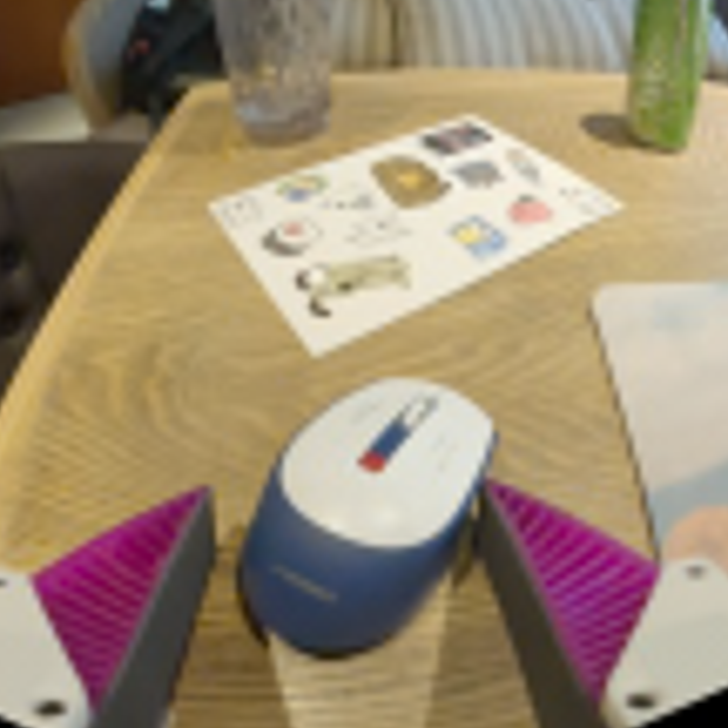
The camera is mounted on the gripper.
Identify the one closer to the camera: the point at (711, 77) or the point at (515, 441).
point at (515, 441)
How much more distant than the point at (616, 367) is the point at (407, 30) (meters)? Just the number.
0.766
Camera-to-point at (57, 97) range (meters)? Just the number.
2.692
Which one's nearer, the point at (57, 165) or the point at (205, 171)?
point at (205, 171)
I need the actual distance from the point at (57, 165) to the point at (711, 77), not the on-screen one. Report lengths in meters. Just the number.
1.193
